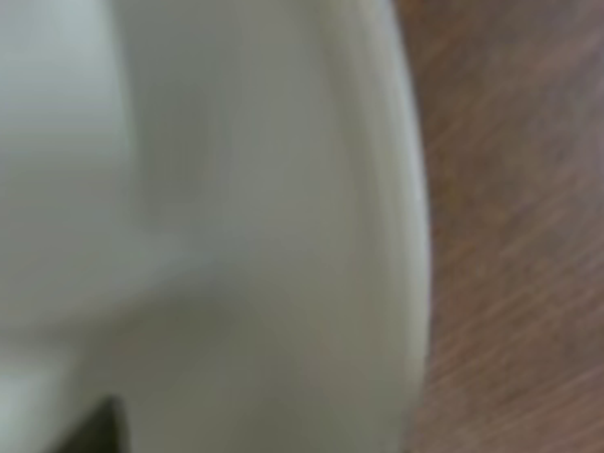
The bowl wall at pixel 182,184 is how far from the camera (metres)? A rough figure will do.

0.10

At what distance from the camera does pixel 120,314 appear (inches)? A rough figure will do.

4

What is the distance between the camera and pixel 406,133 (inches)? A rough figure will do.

4

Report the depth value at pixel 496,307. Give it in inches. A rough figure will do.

4

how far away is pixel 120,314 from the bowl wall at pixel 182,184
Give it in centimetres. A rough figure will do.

4

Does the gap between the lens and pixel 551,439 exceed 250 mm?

nope

